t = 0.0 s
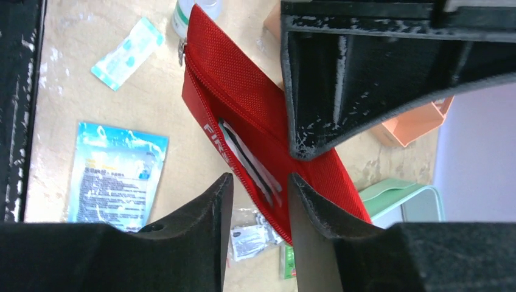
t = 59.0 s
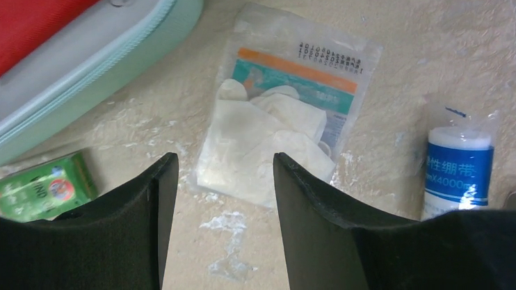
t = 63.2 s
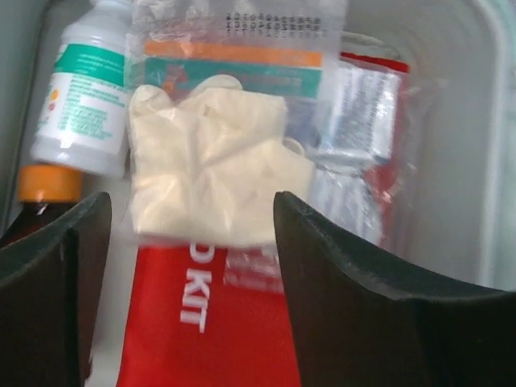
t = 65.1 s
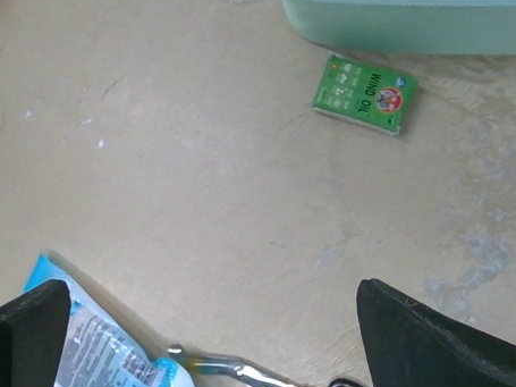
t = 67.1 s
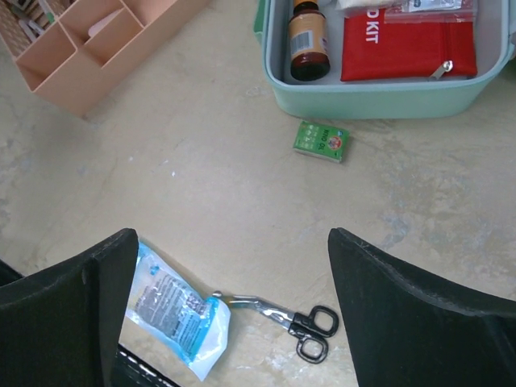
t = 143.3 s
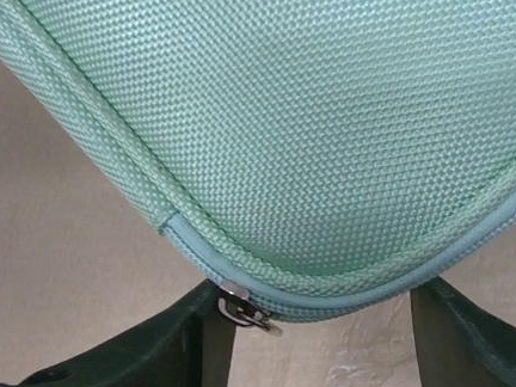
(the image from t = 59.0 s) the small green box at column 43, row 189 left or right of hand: Left.
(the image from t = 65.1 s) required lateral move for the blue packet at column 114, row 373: Left.
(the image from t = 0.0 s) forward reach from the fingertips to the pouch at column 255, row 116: 25 millimeters.
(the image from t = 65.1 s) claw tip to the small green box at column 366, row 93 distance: 208 millimeters.
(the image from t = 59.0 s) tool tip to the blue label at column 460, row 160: 141 millimeters.
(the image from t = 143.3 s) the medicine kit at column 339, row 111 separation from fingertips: 59 millimeters.
